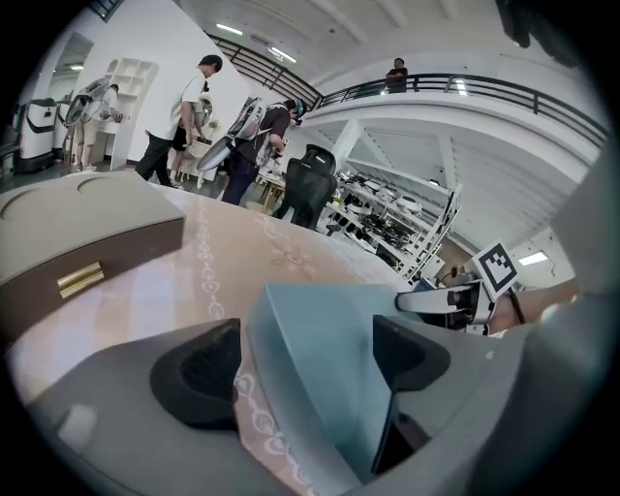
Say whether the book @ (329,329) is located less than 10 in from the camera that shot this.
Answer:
Yep.
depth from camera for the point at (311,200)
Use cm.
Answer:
106.1 cm.
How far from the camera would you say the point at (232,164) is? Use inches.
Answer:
47.5 in.
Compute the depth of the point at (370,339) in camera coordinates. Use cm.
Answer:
11.3 cm.
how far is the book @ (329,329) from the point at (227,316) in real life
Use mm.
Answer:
97 mm.
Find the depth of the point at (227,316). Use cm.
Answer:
12.3 cm.
